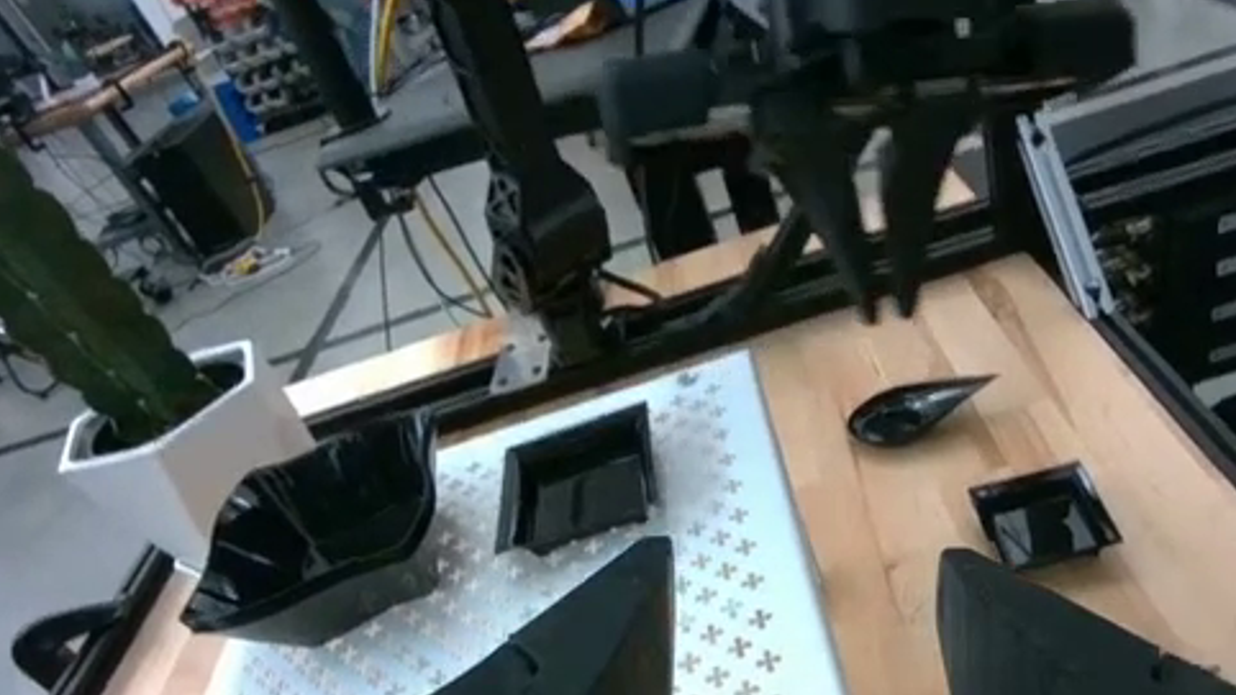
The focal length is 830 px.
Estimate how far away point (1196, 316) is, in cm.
69.1
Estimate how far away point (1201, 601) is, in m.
0.385
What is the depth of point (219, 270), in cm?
370.1
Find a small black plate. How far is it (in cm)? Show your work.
Position in the image: (578, 488)
Endpoints: (501, 509), (652, 459)
Size in the image = sqrt((652 - 501)**2 + (509 - 459)**2) = 159 px
Physical size ~ 6.1 cm
Depth = focal length * physical size / size in the image = 830 * 6.1 / 159 = 31.8 cm
